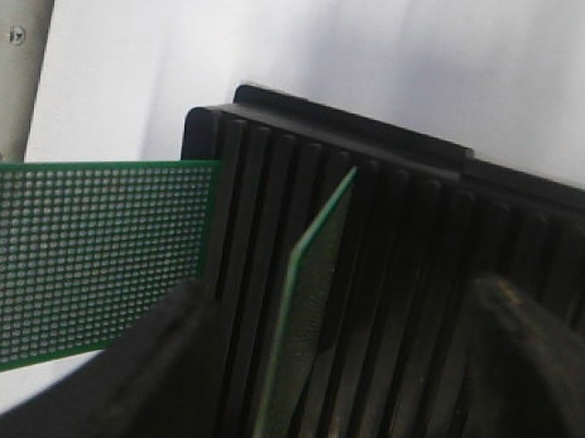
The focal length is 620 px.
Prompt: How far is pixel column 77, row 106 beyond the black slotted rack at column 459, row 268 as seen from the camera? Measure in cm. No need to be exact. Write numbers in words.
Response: twelve centimetres

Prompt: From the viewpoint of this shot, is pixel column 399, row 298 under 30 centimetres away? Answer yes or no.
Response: yes

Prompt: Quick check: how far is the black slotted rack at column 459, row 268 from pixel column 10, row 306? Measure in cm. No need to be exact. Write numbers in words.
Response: twelve centimetres

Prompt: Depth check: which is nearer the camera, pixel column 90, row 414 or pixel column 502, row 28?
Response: pixel column 90, row 414

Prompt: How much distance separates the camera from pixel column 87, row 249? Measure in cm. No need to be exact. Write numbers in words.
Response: eighteen centimetres

